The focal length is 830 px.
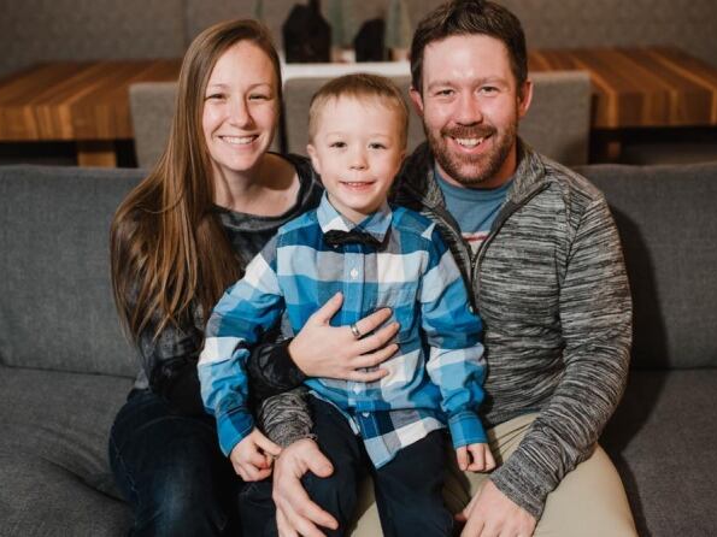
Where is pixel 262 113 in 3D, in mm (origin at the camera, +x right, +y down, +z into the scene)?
(-170, -273, 1471)

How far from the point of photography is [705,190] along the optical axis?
1.77 m

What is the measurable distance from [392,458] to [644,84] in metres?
1.94

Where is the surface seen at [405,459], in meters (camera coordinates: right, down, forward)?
(0.07, 0.30, 1.31)

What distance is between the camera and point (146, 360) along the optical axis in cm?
149

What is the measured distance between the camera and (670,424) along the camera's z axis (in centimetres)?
162

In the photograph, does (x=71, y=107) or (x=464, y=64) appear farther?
(x=71, y=107)

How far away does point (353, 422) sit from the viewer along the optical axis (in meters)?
1.37

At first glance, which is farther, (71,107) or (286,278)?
(71,107)

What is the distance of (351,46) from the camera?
133 inches

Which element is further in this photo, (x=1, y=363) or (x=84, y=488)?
(x=1, y=363)

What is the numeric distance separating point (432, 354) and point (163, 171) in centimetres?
58

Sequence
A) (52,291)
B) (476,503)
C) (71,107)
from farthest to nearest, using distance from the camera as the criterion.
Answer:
(71,107) → (52,291) → (476,503)

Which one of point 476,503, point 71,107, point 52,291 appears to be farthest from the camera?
point 71,107

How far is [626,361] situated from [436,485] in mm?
412

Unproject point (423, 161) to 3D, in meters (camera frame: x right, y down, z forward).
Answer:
(0.12, -0.20, 1.54)

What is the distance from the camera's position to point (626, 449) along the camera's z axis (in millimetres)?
1560

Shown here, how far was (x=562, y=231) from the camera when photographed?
4.66 ft

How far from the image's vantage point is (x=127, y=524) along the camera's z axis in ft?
4.67

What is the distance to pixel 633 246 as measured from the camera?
1.75m

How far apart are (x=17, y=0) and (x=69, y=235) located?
2.80 metres

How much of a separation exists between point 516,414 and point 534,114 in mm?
1154

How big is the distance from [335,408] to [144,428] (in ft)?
1.17
